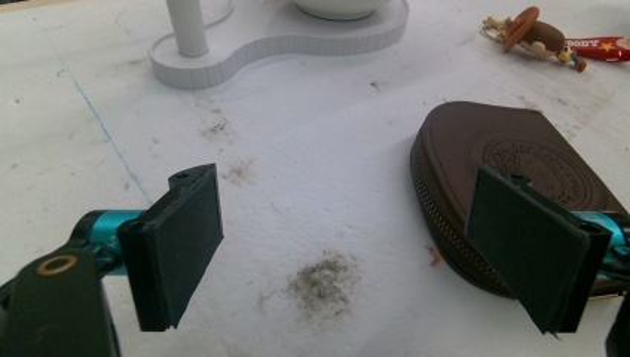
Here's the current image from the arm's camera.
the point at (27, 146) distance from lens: 17.7 centimeters.
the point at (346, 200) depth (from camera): 17.0 centimeters.
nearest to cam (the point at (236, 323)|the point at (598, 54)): The point at (236, 323).
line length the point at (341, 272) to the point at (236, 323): 4.8 centimeters.
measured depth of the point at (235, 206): 16.2 centimeters.
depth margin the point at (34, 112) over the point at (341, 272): 5.2 centimeters.
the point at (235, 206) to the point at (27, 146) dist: 12.4 centimeters.
